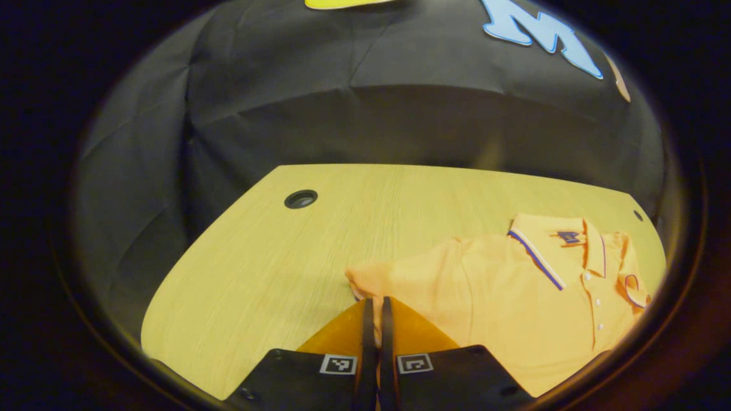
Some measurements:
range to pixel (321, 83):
0.342 meters
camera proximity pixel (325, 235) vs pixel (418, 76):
Pixel (325, 235)
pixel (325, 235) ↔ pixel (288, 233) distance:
0.052 meters
